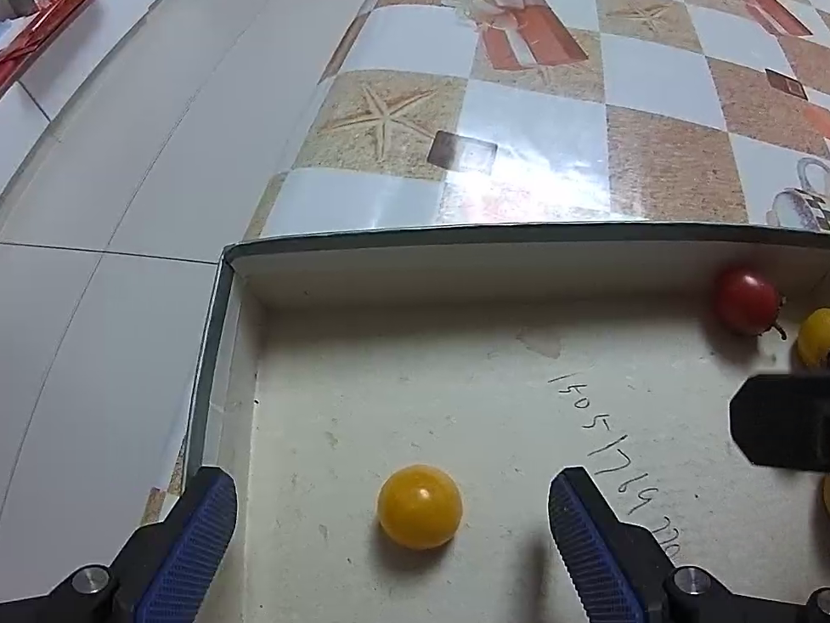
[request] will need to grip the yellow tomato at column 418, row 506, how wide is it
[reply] Approximately 2.1 cm
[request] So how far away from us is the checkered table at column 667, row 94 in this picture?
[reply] Approximately 20.6 cm
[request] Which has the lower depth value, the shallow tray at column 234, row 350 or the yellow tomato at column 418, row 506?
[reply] The yellow tomato
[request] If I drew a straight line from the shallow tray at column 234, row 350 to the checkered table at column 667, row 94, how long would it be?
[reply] Approximately 22.1 cm
